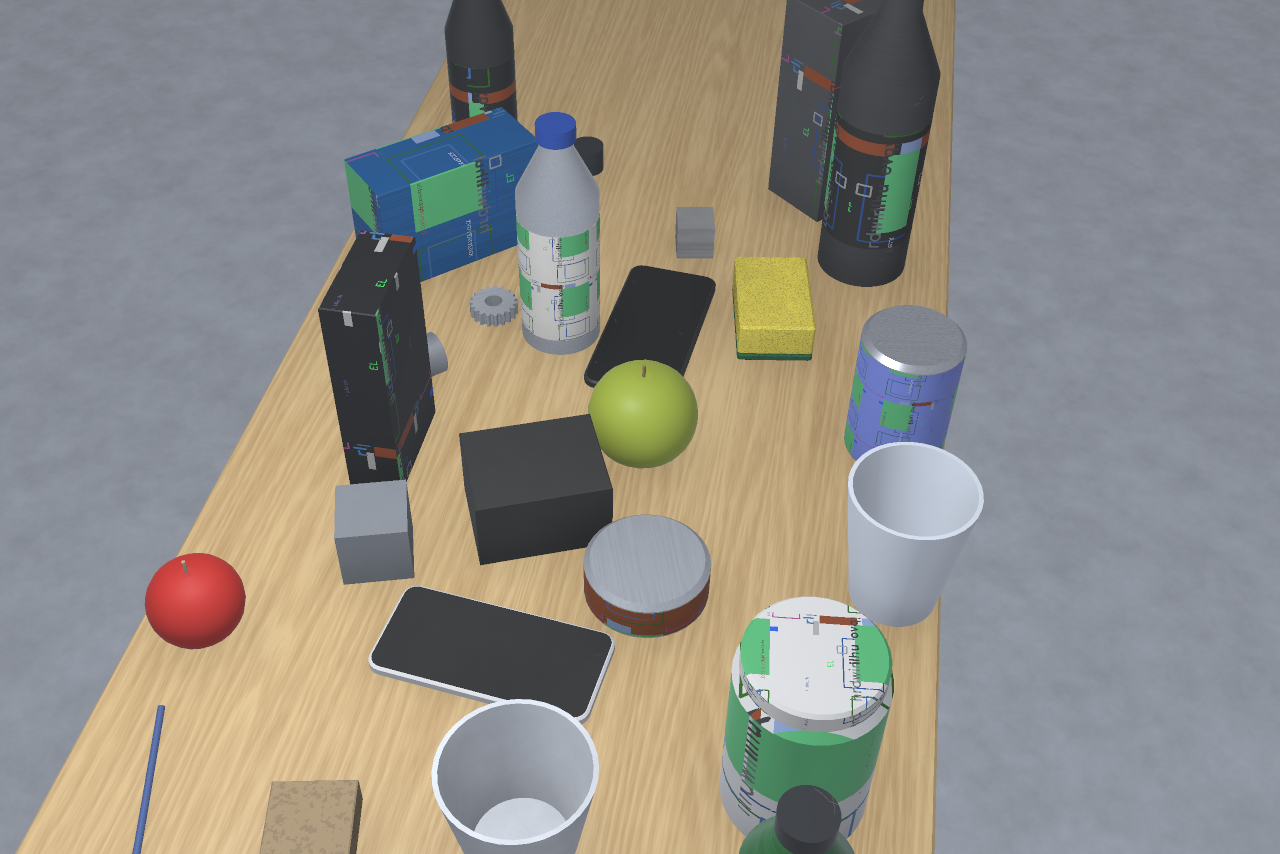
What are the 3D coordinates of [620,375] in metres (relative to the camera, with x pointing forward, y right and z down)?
(1.000, -0.014, -0.037)

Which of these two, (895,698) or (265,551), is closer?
(895,698)

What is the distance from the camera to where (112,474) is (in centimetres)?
201.2

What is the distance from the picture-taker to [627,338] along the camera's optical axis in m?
1.127

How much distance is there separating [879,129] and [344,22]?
7.037 ft

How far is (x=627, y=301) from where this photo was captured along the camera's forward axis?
1161 millimetres

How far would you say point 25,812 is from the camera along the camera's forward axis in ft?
5.327

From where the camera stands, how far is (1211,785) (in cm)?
167.8

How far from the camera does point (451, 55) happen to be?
1.221 metres

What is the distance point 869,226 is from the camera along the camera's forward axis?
1150 mm

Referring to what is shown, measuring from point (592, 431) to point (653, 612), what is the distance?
147 mm

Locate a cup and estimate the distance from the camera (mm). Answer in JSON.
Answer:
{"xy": [516, 779], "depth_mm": 822}

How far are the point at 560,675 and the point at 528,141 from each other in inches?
19.08

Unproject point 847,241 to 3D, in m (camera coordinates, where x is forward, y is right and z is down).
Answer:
(1.167, 0.174, -0.155)

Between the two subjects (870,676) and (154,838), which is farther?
(154,838)

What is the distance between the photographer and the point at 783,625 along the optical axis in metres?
0.757

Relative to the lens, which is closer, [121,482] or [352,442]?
[352,442]

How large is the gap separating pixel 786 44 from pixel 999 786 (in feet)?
3.113
